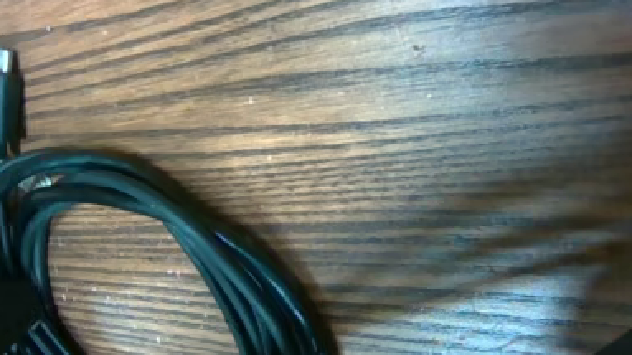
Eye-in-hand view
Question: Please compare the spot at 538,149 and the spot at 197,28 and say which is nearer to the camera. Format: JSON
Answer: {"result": "spot at 538,149"}

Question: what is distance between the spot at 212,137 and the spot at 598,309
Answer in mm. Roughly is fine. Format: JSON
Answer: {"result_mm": 92}

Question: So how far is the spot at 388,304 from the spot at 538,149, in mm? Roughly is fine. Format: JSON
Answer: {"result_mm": 47}

